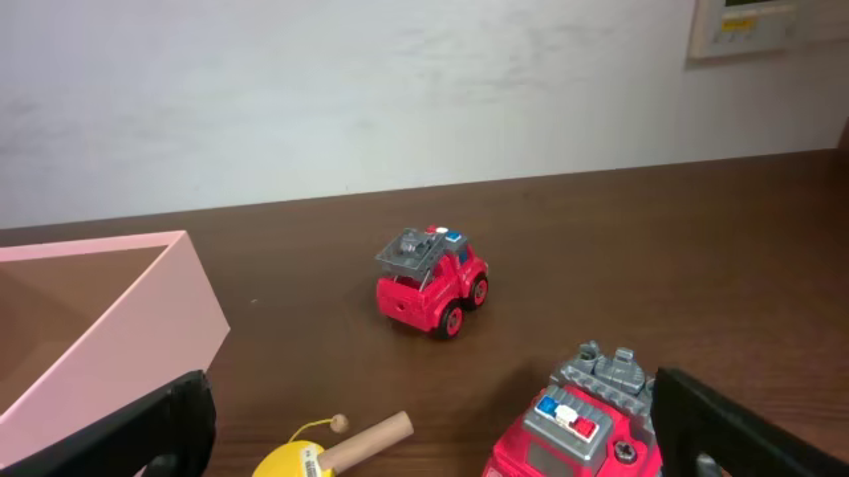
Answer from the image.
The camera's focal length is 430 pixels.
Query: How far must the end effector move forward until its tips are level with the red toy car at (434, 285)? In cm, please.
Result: 20.9 cm
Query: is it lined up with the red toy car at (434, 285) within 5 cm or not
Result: no
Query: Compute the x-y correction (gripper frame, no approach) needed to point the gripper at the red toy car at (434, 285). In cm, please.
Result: 0.9 cm to the right; 9.7 cm down
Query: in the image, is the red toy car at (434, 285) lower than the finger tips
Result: no
